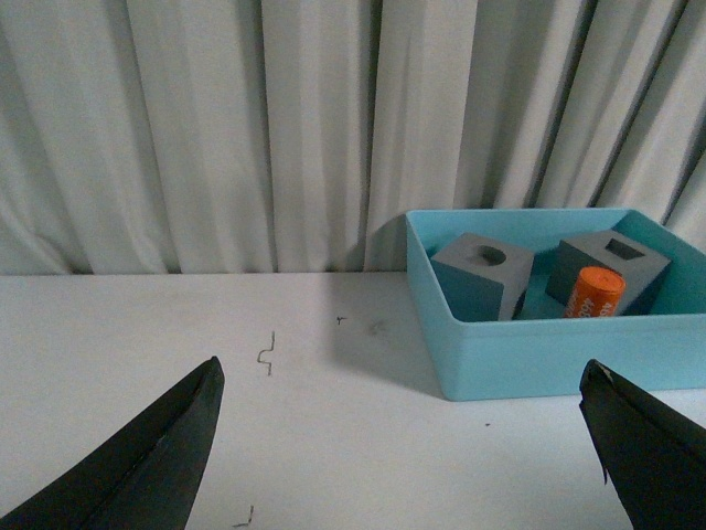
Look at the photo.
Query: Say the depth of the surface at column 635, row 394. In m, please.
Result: Approx. 0.09 meters.
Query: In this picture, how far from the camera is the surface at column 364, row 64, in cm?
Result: Approx. 48 centimeters.
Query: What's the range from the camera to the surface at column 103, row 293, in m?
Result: Approx. 0.59 meters.
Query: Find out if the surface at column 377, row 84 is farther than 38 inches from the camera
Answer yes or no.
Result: No.
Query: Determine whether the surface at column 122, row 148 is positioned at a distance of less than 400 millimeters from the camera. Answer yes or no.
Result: No.
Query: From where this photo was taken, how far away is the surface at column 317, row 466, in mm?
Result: Approx. 375 millimeters.
